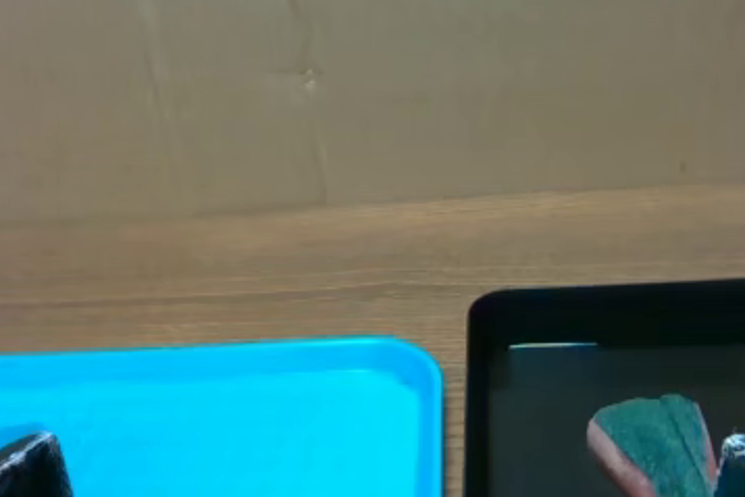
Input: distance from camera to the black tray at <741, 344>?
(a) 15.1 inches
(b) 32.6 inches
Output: (a) 15.1 inches
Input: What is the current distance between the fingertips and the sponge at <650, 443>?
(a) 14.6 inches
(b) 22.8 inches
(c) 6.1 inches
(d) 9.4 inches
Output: (d) 9.4 inches
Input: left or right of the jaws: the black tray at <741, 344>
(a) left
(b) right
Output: (b) right
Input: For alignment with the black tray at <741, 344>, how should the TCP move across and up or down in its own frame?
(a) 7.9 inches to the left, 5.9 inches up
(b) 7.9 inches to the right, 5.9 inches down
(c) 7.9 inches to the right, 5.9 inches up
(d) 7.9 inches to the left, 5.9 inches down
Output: (b) 7.9 inches to the right, 5.9 inches down
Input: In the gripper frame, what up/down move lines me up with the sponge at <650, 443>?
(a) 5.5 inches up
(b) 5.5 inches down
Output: (b) 5.5 inches down
